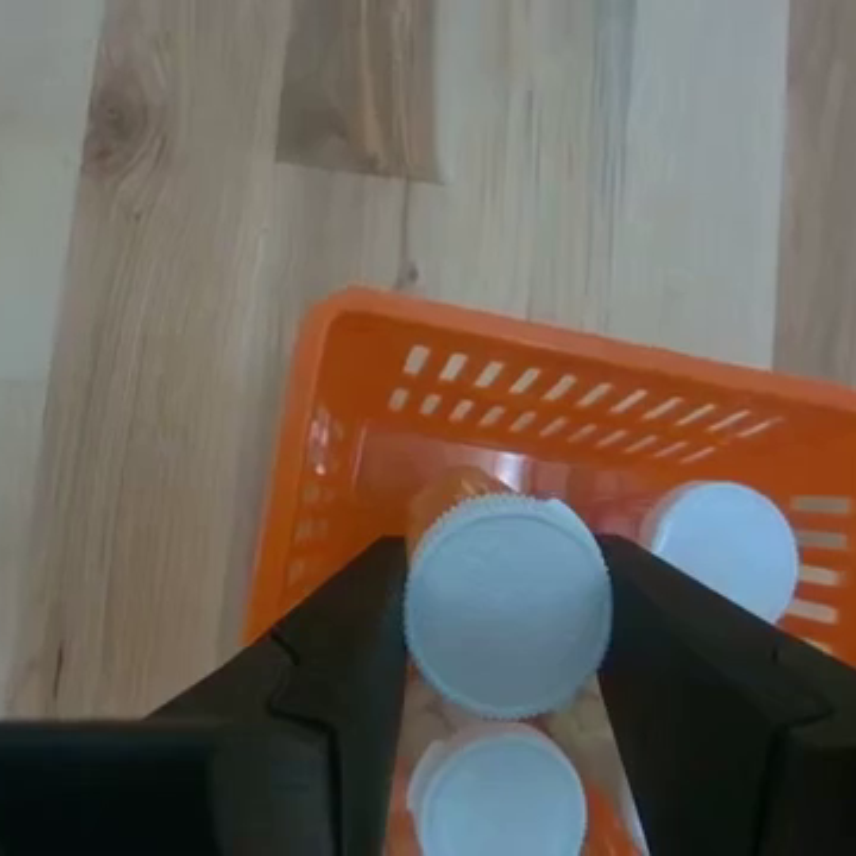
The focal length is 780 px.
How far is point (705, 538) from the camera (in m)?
0.12
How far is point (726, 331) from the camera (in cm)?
19.9
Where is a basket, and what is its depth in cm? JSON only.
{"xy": [600, 419], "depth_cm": 15.9}
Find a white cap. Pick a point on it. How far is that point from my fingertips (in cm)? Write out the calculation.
Where the fingertips would meet: at (502, 566), depth ~ 10.9 cm
White cap: at (510, 595), depth ~ 9.4 cm
Ahead = object depth - fingertip depth = 9.4 - 10.9 = -1.5 cm
Right of the fingertips ~ 0.0 cm
Down from the fingertips ~ 0.1 cm
Total distance = sqrt(ahead**2 + right**2 + down**2) = sqrt((-1.5)**2 + 0.0**2 + 0.1**2) = 1.5 cm
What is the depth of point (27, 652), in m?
0.17
